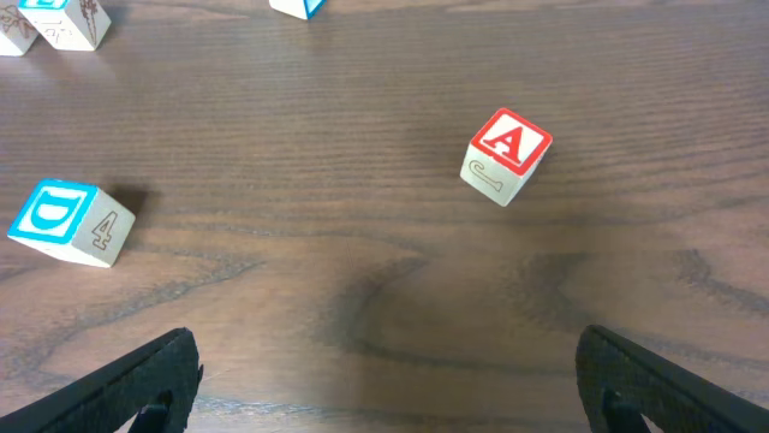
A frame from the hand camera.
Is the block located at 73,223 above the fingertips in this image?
Yes.
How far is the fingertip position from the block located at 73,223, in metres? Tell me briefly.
The distance from the fingertips to the block located at 73,223 is 0.156 m.
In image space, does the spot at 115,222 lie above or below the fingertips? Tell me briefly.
The spot at 115,222 appears above the fingertips in the image.
